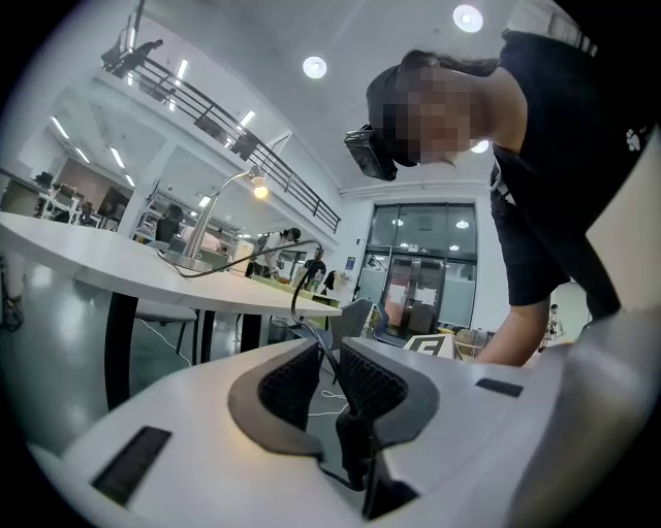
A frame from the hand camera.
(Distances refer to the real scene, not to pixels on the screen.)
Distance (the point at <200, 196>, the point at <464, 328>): 25.8 ft
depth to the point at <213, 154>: 7.0 ft
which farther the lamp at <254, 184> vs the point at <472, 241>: the point at <472, 241>
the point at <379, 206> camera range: 18.1 ft
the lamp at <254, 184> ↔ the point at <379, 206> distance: 18.8 ft
